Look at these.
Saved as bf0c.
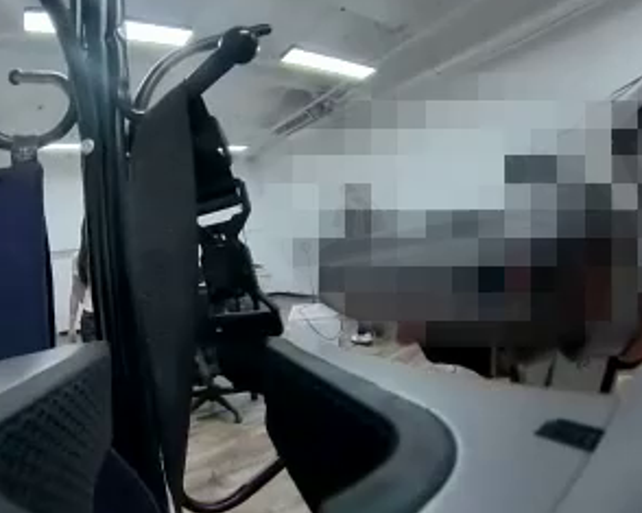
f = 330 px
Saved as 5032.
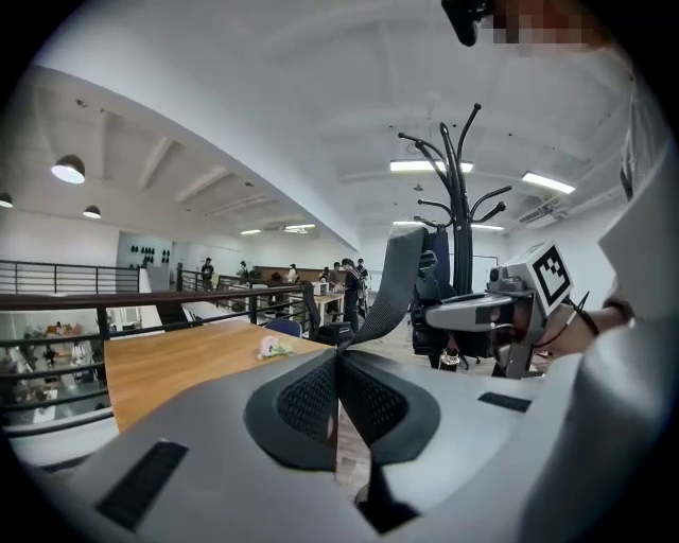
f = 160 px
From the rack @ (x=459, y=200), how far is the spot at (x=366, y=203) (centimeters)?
438 centimetres
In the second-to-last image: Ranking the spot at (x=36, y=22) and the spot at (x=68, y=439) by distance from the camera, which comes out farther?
The spot at (x=36, y=22)
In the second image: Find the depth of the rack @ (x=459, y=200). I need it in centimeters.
36 centimetres
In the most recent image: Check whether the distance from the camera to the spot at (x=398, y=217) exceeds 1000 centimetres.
Nope
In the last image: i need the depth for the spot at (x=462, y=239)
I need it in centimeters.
36 centimetres
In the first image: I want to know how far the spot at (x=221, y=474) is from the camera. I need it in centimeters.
169 centimetres
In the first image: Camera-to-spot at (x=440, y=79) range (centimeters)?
390 centimetres
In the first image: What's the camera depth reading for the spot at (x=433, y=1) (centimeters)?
338 centimetres
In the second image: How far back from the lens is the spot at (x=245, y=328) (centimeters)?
105 centimetres
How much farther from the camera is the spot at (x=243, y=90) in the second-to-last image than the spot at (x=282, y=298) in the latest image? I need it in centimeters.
82 centimetres
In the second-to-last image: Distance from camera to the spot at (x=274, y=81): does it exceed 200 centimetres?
Yep
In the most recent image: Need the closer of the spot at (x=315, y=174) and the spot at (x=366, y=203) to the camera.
The spot at (x=315, y=174)
